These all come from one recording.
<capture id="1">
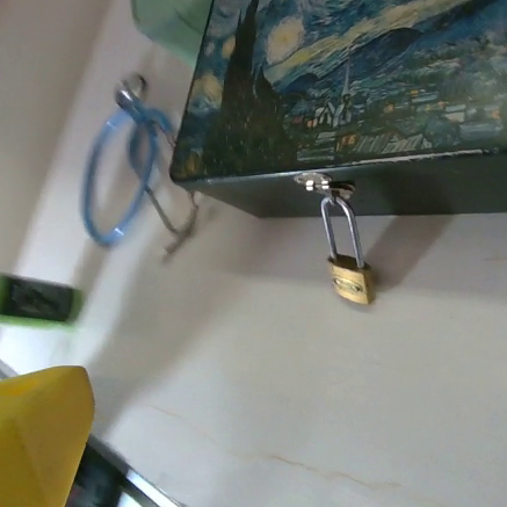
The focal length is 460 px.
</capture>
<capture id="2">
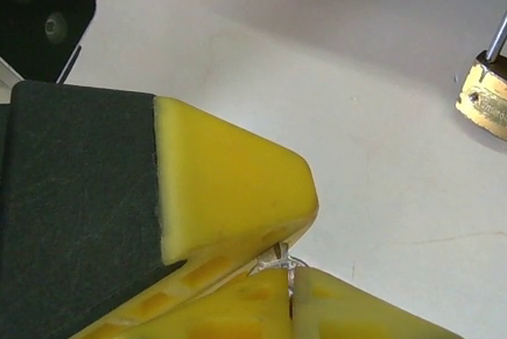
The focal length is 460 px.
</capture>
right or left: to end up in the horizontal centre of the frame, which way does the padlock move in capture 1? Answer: left
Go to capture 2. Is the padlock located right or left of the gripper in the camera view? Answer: right
